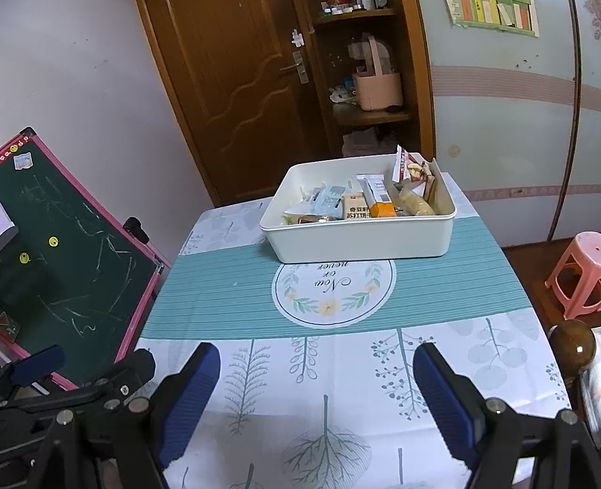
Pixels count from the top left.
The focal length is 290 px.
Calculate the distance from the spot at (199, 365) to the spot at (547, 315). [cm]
135.8 cm
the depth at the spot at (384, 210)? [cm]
46.2 cm
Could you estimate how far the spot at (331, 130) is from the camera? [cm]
154.0 cm
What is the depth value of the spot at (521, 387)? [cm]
22.9 cm
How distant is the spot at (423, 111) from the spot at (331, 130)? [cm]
74.9 cm
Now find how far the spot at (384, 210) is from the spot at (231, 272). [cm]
30.1 cm
